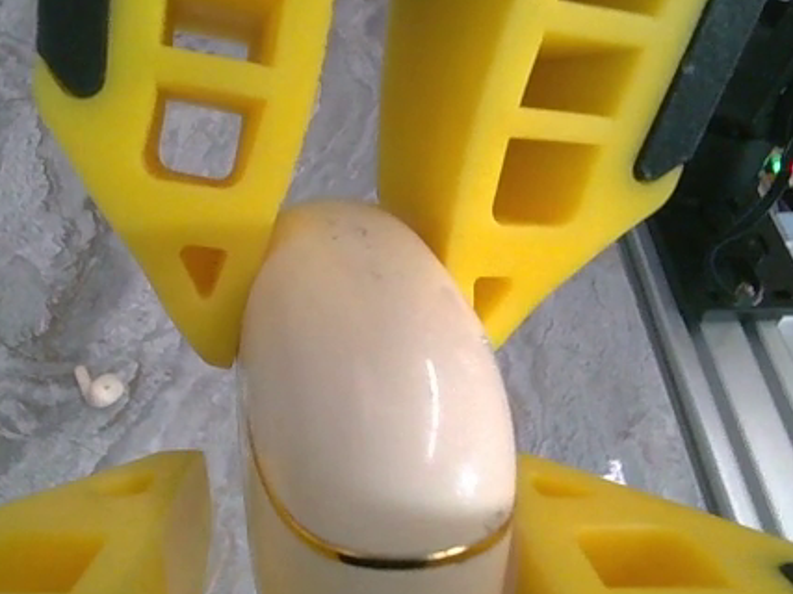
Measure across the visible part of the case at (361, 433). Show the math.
Real span ~ 2.5 cm
Edges: (243, 441), (510, 424)
Span in pixels = sqrt((510 - 243)**2 + (441 - 424)**2) = 268 px
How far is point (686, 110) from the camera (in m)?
0.075
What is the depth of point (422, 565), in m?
0.059
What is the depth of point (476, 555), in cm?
6.0
